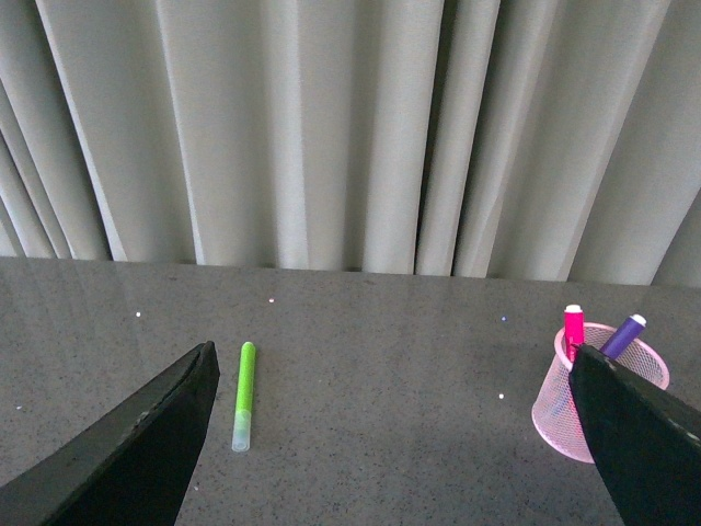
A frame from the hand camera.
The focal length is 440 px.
Give the depth of the purple pen at [627, 333] relative to the camera. Report lengths in cm.
37.4 centimetres
In the photo, does the purple pen at [627, 333] appear to the left of the hand?
no
For the next grasp on the pink pen at [573, 311], shift left or shift right?
right
